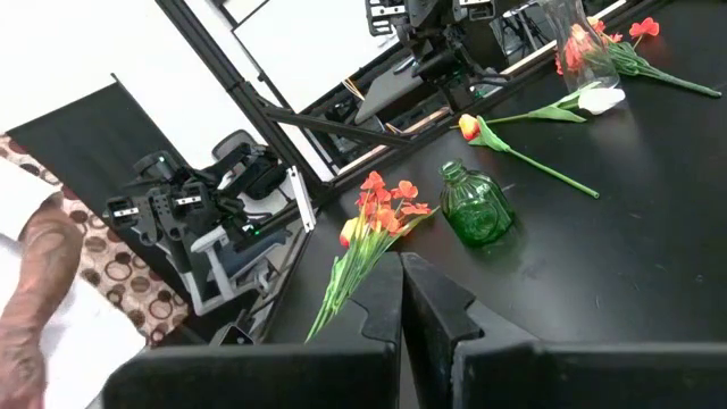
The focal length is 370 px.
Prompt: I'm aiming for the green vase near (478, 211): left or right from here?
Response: Right, judging by the image.

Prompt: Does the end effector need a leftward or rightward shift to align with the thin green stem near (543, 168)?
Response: I'm going with right.

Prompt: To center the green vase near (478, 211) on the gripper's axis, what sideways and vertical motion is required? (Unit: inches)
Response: It's 3.7 inches right and 3.1 inches down in the gripper's frame.

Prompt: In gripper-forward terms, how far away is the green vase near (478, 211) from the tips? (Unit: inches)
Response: Roughly 9.4 inches ahead of the tips.

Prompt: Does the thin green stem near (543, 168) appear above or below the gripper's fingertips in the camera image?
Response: The thin green stem near (543, 168) appears above the gripper's fingertips in the camera image.

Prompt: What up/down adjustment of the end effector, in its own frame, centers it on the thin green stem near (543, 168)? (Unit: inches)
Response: Go 2.1 inches down.

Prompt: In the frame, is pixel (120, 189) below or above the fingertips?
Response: In the frame, pixel (120, 189) is above the fingertips.

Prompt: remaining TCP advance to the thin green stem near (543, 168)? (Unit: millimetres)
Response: 309 millimetres or so.

